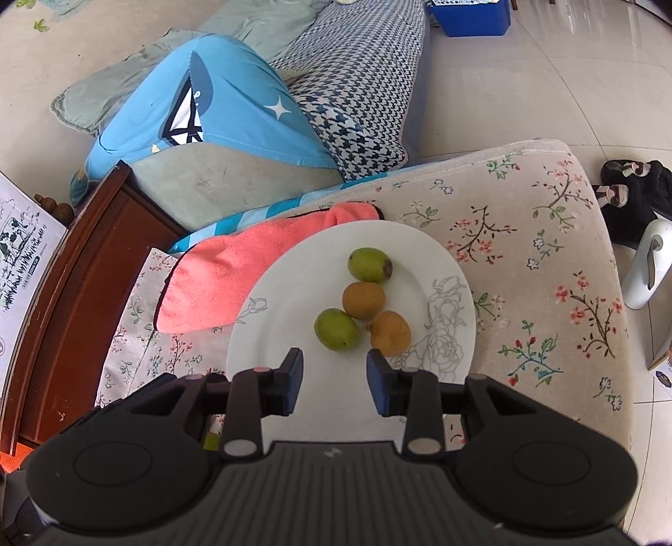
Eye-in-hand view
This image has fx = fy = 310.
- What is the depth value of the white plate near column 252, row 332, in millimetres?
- about 272 millimetres
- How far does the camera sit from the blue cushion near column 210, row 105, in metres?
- about 0.281 metres
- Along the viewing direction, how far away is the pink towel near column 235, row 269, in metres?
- about 0.320 metres
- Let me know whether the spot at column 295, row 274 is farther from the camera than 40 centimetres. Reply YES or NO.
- NO
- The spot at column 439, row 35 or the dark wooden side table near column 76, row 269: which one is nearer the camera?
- the dark wooden side table near column 76, row 269
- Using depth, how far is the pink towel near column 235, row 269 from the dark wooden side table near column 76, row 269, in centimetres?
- about 27.8 centimetres
